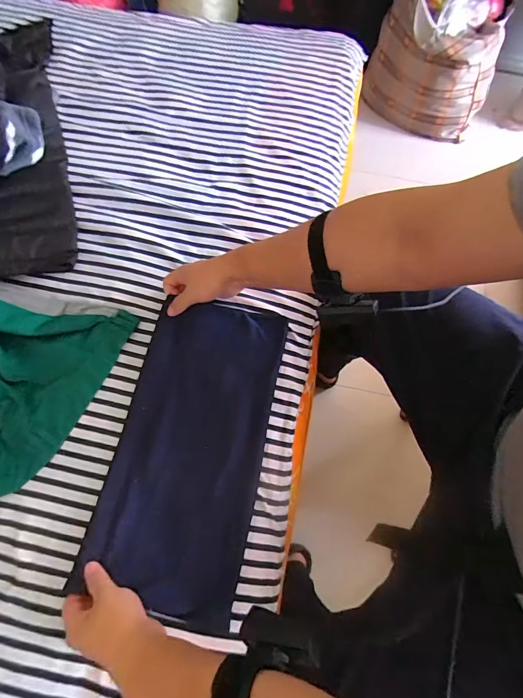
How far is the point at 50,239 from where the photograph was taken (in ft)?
1.978

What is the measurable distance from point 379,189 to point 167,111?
2.978ft

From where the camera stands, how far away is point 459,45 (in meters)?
1.041

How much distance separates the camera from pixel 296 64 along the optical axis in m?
0.745

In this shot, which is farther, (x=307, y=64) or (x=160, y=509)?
(x=307, y=64)

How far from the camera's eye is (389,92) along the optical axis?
121.7 centimetres

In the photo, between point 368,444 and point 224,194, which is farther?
point 368,444

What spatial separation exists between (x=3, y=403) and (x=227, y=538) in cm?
35.5

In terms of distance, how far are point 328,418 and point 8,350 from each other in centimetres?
75.3

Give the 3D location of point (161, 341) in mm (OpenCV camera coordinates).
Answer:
(-154, -12, 564)

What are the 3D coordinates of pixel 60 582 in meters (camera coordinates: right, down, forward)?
(-0.248, 0.287, 0.472)

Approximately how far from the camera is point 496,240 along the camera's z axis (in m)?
0.271

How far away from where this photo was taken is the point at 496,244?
272mm

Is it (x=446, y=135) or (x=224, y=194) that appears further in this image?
(x=446, y=135)

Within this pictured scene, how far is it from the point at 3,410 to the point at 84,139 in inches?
20.35

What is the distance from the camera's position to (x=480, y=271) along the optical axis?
292mm

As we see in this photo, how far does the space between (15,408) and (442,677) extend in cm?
59.5

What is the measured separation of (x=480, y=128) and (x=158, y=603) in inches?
65.84

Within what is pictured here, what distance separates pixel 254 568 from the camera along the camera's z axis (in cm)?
47.4

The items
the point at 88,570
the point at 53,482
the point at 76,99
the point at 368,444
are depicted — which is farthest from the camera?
the point at 368,444

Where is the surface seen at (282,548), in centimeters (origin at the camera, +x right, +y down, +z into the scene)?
(2.9, 26.3, 48.9)

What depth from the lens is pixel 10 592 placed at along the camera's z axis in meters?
0.473

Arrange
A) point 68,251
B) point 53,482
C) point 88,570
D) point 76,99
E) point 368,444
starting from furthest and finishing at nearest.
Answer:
point 368,444 → point 76,99 → point 68,251 → point 53,482 → point 88,570
